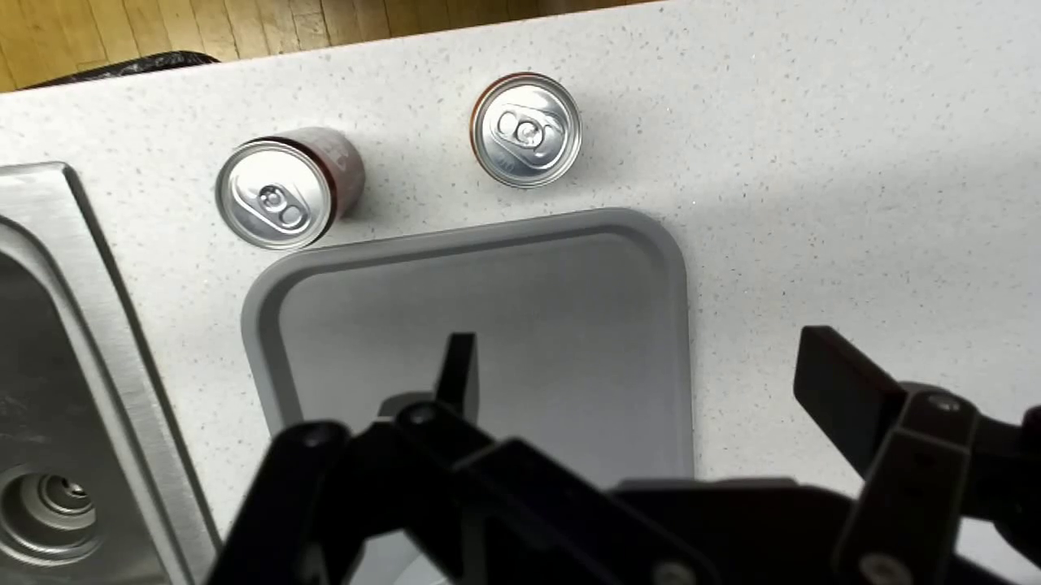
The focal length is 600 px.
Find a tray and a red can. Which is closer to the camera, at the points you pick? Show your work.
Tray: at (497, 325), depth ≈ 43.3 cm
Red can: at (281, 194), depth ≈ 29.2 cm
Depths: 29.2 < 43.3
Answer: red can
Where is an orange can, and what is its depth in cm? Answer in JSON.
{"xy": [526, 132], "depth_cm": 29.1}
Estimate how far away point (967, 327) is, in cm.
47.8
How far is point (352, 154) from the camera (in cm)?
36.7
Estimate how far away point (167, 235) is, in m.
0.391
